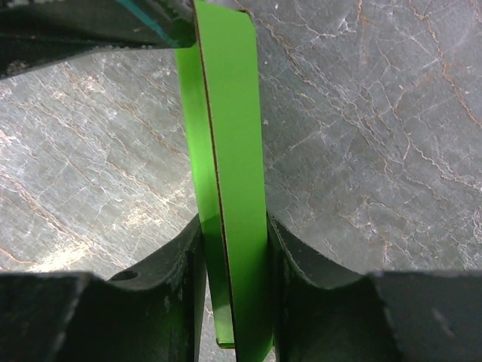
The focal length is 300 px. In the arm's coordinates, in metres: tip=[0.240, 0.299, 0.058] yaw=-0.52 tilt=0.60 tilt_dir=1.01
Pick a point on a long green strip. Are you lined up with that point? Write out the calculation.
Long green strip: pixel (223, 130)
Going straight down, the gripper lands at: (235, 217)
Offset right in the image ~ -0.004 m
Offset up in the image ~ 0.049 m
Image right, in the arm's axes = (cos(yaw), sin(yaw)) = (cos(-0.52), sin(-0.52)) = (0.868, -0.497)
Image up, in the arm's axes = (-sin(yaw), cos(yaw)) = (0.497, 0.868)
Move = offset right * image right + offset up * image up = -0.004 * (0.868, -0.497) + 0.049 * (0.497, 0.868) = (0.021, 0.045) m
Target = tip + move = (0.240, 0.299) + (0.021, 0.045) = (0.261, 0.344) m
Distance to move = sqrt(0.021**2 + 0.045**2) = 0.050 m
Lined up (within 0.02 m)? 0.050 >= 0.02, so no
